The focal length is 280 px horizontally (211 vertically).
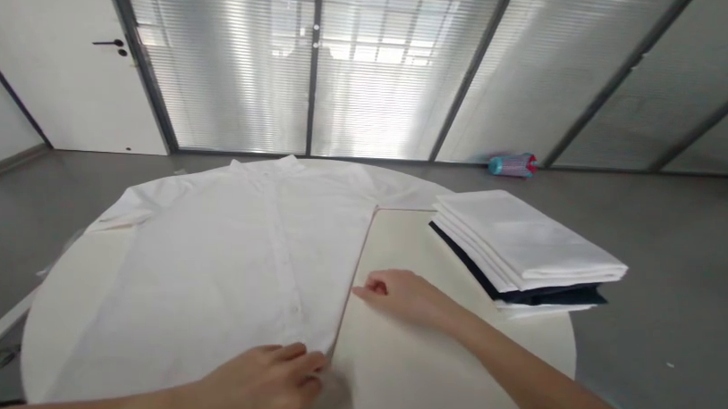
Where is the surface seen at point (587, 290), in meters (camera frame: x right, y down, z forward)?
(0.308, 0.157, 0.452)

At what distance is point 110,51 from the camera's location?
1.458 meters

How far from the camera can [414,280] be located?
1.235 feet

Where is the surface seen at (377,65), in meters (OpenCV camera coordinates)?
(0.303, -4.394, 6.622)

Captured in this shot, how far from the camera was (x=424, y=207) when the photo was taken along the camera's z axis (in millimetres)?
653

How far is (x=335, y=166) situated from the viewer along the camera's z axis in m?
0.763

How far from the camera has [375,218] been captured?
58.7cm

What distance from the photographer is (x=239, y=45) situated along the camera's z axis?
3.011 m

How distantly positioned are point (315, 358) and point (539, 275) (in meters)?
0.292

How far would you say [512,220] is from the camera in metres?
0.469

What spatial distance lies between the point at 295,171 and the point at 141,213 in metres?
0.362

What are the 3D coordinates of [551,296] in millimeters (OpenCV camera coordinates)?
(255, 168, 439)

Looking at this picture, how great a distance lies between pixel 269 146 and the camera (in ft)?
16.154

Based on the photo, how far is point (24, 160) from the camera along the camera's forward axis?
69.60 inches
